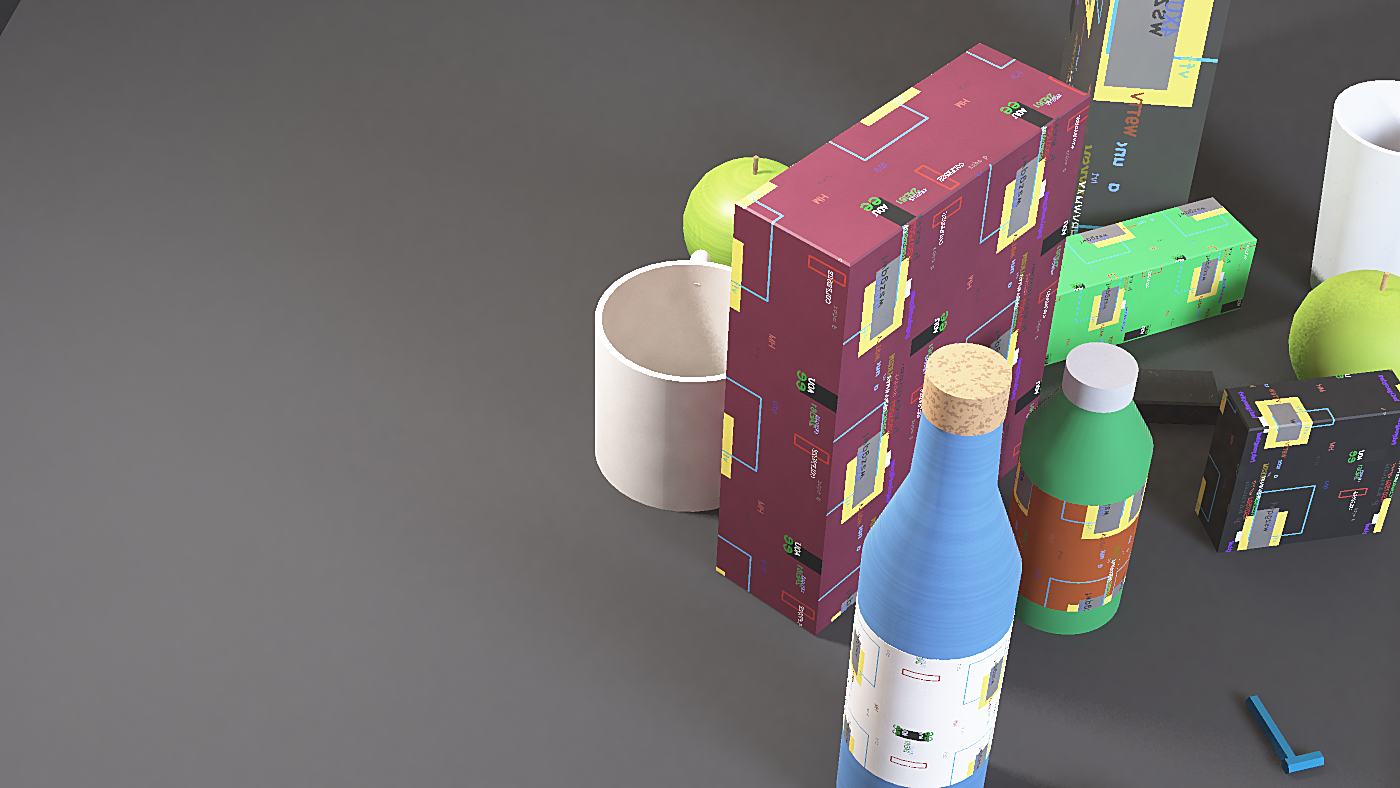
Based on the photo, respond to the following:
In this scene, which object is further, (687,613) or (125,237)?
(125,237)

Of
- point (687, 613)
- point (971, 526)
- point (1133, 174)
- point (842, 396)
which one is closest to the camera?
point (971, 526)

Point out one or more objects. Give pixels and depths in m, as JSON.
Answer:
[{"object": "box", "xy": [873, 304], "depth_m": 0.903}, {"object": "hex key", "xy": [1279, 741], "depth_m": 0.966}]

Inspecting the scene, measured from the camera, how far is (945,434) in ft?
2.615

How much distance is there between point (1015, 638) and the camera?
1014mm

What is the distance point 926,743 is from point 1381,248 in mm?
434

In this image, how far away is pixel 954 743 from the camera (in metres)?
0.882

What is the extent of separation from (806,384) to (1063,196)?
6.15 inches

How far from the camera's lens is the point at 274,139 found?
1.281 meters

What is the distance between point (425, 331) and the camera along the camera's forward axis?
45.66 inches

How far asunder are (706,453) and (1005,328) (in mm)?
147

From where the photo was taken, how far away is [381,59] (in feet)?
4.415

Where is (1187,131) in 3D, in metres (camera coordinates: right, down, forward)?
(0.247, -0.133, 1.158)

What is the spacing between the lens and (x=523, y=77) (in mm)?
1336

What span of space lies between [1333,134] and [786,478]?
372mm

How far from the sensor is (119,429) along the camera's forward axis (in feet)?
3.602

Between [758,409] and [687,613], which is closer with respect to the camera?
[758,409]

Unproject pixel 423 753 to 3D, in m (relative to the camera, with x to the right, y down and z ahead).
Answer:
(-0.116, 0.150, 0.954)
